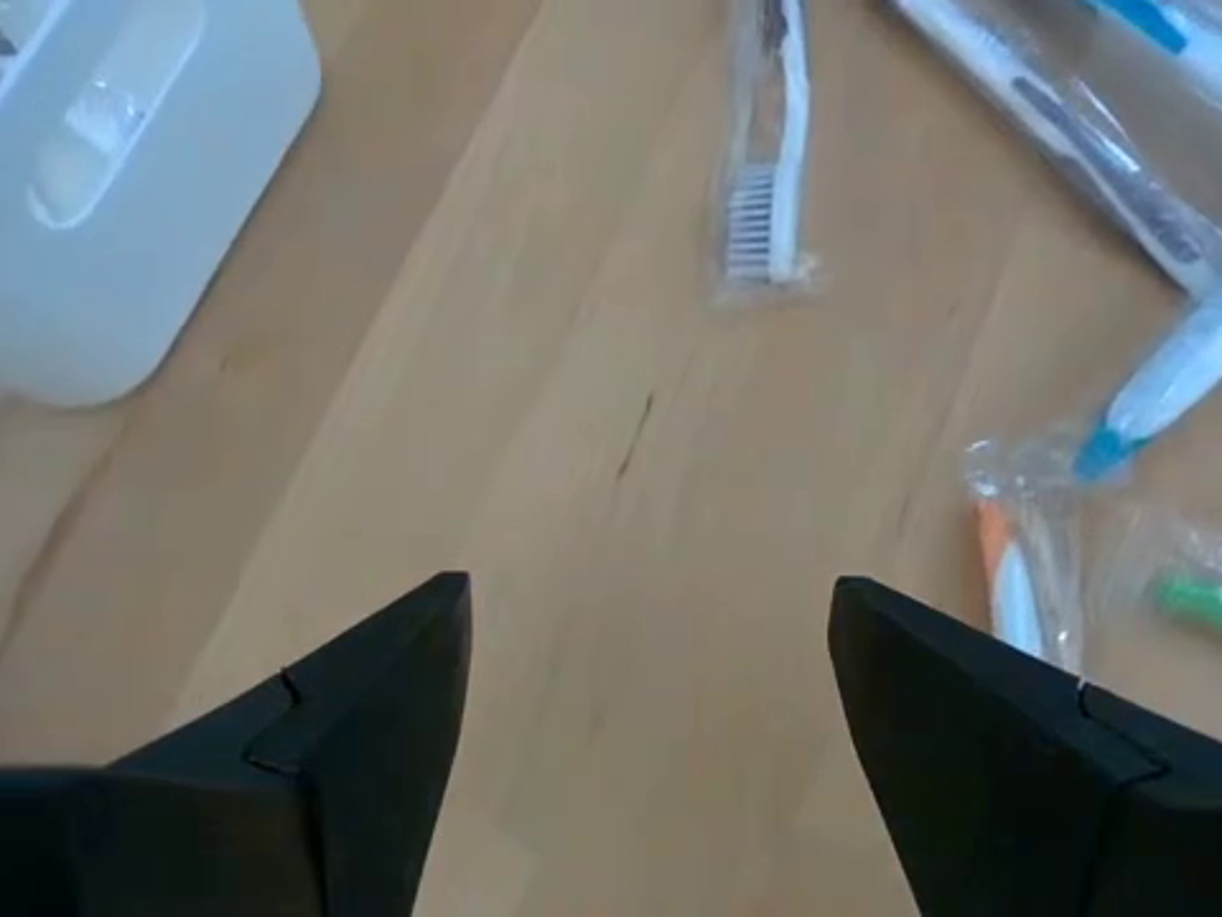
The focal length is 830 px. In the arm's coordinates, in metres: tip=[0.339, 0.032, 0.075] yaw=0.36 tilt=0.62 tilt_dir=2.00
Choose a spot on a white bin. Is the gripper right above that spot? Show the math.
White bin: pixel (31, 177)
Where the gripper would land: (636, 647)
Gap right in the image ≈ -0.111 m
Gap up in the image ≈ 0.081 m
Image right, in the arm's axes = (cos(yaw), sin(yaw)) = (cos(0.36), sin(0.36)) = (0.936, 0.352)
Image up, in the arm's axes = (-sin(yaw), cos(yaw)) = (-0.352, 0.936)
Move = gap right * image right + gap up * image up = -0.111 * (0.936, 0.352) + 0.081 * (-0.352, 0.936) = (-0.132, 0.037) m
Goal = tip + move = (0.339, 0.032) + (-0.132, 0.037) = (0.207, 0.069) m
Length of the move = sqrt((-0.132)^2 + 0.037^2) = 0.137 m
Lined up (within 0.02 m)? 0.137 >= 0.02, so no
